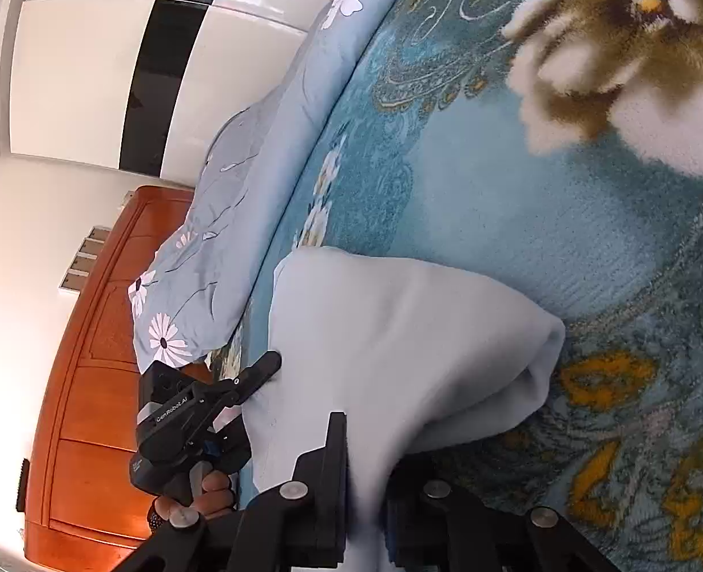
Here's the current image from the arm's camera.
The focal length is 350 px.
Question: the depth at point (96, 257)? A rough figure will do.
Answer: 1.22 m

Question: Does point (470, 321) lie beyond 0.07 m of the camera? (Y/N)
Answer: Y

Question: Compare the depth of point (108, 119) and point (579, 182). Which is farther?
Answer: Point (108, 119)

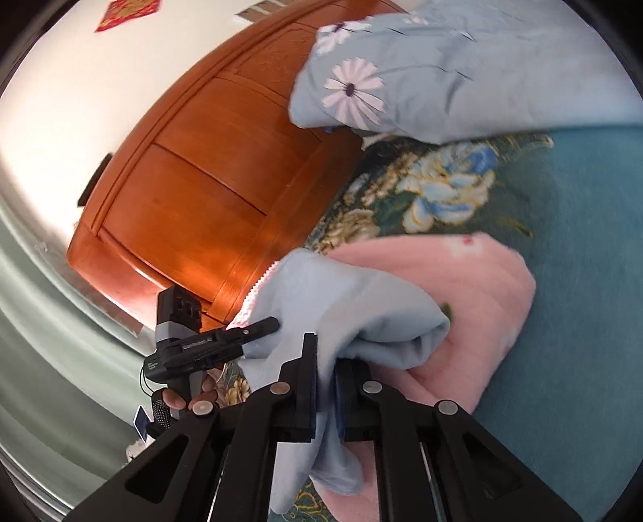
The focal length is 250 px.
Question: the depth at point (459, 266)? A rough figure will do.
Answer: 0.15 m

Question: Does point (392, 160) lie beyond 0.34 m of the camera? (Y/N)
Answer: Y

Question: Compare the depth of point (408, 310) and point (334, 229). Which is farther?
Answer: Point (334, 229)

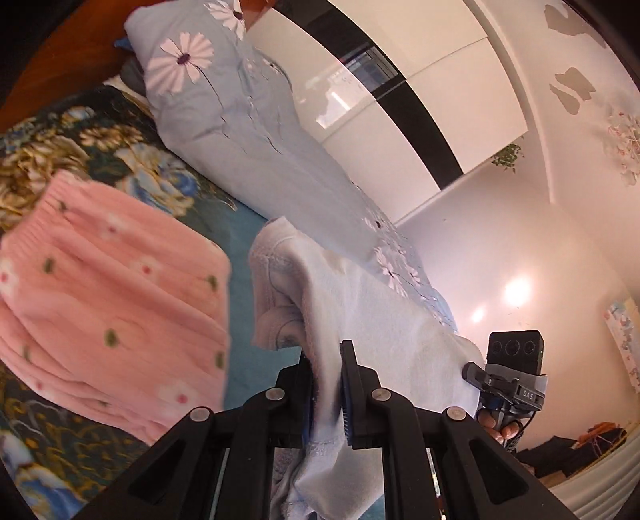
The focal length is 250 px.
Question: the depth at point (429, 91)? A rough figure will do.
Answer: 1.27 m

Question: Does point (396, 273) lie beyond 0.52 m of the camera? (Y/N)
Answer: Y

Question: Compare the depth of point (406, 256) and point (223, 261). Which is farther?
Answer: Point (406, 256)

